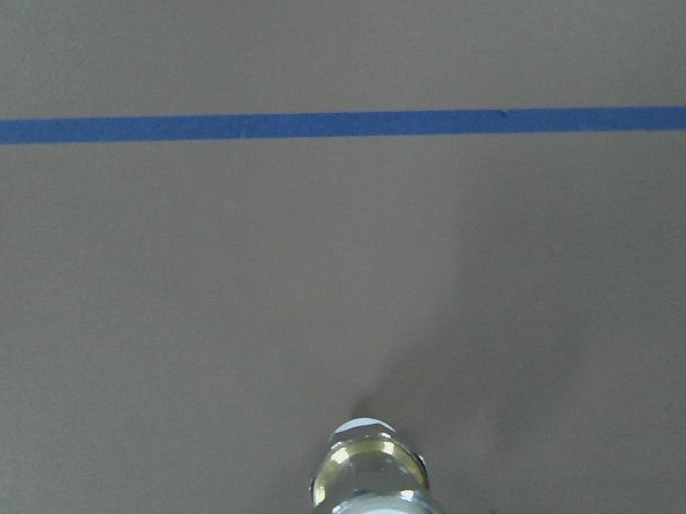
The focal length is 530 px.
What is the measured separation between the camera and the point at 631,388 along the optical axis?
23.2 centimetres

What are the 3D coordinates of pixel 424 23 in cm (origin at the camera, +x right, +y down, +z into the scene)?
(3.5, -9.9, 22.6)

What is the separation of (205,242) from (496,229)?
125mm

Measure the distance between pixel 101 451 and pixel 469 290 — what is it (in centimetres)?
17.4

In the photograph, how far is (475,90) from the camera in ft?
0.745

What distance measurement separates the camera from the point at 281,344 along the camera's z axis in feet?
0.750

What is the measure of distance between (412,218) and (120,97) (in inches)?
5.25

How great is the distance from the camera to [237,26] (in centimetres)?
22.4

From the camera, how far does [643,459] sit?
0.234 metres

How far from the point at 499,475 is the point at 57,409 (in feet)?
0.636

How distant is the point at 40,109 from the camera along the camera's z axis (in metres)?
0.223

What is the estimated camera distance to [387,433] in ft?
0.720

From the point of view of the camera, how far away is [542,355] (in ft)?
0.758

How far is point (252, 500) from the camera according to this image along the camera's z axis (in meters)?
0.231

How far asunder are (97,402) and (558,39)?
0.826 ft

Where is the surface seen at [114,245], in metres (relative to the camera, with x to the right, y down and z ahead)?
(-0.097, -0.005, 0.225)

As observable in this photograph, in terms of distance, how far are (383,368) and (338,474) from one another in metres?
0.059

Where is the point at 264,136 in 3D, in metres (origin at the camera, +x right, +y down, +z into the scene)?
(-0.033, -0.051, 0.225)
